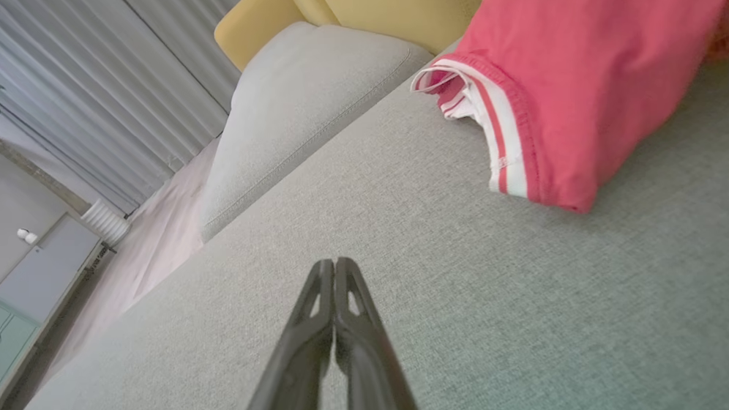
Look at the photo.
The point at (30, 218) is more remote from the camera than the point at (267, 74) by 1.4 meters.
The point at (94, 403) lies at roughly 0.3 meters from the camera.
In this image, the depth of the point at (134, 277) is roughly 2.0 meters.
The camera sees the point at (54, 286) at a depth of 2.2 meters.
The z-distance from the camera to the point at (58, 13) is 3.0 meters.
A straight line from the point at (267, 74) to the point at (94, 403) would be 1.2 meters long.
